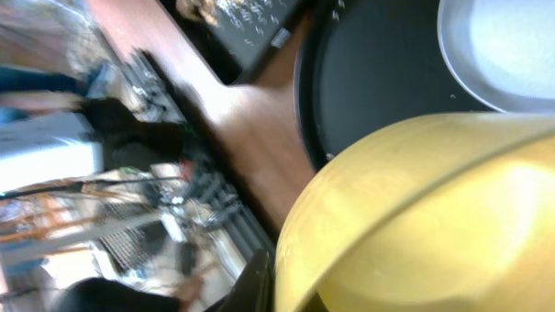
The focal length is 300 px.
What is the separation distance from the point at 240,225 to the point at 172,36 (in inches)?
13.34

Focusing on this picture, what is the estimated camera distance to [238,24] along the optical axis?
41.6 cm

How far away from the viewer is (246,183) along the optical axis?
43.0 cm

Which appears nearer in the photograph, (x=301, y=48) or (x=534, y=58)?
(x=534, y=58)

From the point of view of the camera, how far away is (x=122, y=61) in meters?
0.590

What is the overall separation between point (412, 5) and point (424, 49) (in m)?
0.046

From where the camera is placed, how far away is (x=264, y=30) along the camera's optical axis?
1.289ft

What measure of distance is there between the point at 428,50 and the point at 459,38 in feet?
0.089

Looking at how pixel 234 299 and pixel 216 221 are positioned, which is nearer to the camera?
pixel 234 299

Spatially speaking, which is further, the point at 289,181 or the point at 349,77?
the point at 289,181

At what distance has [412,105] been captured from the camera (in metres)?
0.303

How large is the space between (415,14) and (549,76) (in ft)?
0.408

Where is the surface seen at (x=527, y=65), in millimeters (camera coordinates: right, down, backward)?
(208, -75, -250)

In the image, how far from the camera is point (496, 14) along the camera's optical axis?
0.259 metres

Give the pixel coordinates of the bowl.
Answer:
(429, 219)

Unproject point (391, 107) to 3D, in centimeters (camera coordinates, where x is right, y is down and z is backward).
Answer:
(11.9, -5.0, -31.4)

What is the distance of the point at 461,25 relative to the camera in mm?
270

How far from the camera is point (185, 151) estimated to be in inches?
17.43
